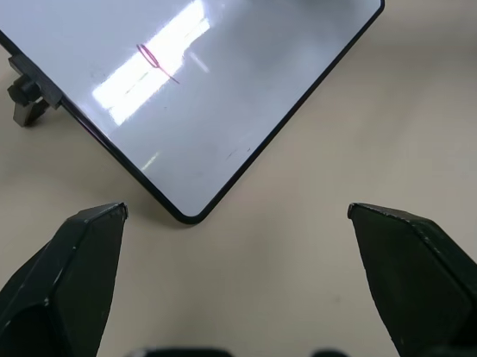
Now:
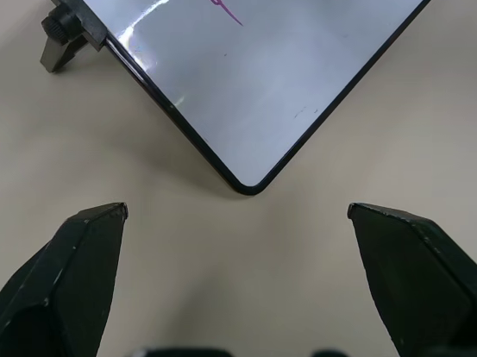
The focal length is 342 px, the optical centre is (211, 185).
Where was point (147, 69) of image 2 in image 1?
[97, 123]
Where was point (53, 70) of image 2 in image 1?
[24, 125]
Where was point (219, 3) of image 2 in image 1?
[158, 66]
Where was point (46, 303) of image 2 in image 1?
on the gripper
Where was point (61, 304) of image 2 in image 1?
on the gripper
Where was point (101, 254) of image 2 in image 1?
on the gripper
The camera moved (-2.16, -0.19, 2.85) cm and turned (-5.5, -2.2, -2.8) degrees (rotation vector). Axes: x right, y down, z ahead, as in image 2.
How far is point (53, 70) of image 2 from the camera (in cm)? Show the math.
In image 1: (24, 125)
Lens distortion: small
With the camera's turn undone = (24, 125) rotated by (5.5, 2.2, 2.8) degrees = (41, 83)
Shift in y = 83 − 70 = 13 px
Pixels from centre = 83 − 185 = -102 px
Depth = (focal length × move down − pixels from centre × move ahead) / shift = (342 × (-0.19) − (-102) × 2.85) / 13 = (-64.98 − (-290.7)) / 13 = 225.72 / 13 = 17.4 cm
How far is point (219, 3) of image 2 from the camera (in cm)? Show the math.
In image 1: (158, 66)
Lens distortion: small
With the camera's turn undone = (158, 66) rotated by (5.5, 2.2, 2.8) degrees = (176, 26)
Shift in x = 176 − 219 = -43 px
Pixels from centre = 176 − 211 = -35 px
Depth = (focal length × move right − pixels from centre × move ahead) / shift = (342 × (-2.16) − (-35) × 2.85) / (-43) = (-738.72 − (-99.75)) / (-43) = -638.97 / (-43) = 14.9 cm
